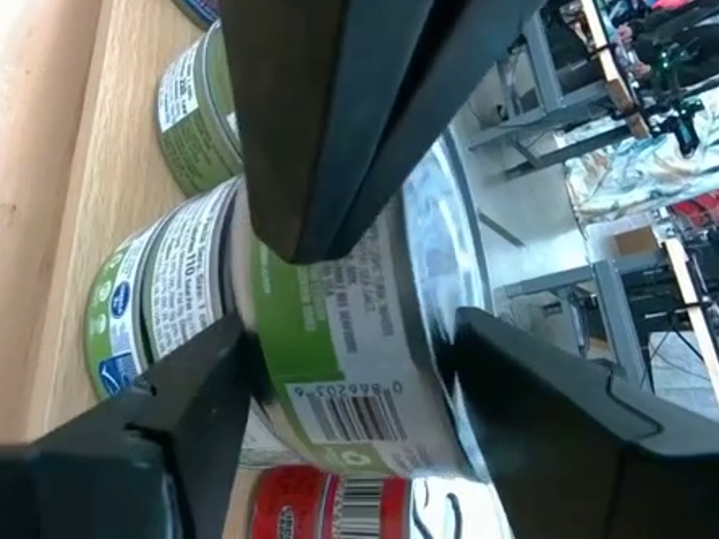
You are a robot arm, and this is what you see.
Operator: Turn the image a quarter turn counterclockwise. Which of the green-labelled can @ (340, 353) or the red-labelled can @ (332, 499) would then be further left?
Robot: The green-labelled can.
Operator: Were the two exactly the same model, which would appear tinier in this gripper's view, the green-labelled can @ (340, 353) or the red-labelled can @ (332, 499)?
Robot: The red-labelled can.
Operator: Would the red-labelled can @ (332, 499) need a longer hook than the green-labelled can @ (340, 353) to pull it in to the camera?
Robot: Yes.
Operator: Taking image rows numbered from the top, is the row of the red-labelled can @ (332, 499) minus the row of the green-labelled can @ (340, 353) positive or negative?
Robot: Positive.
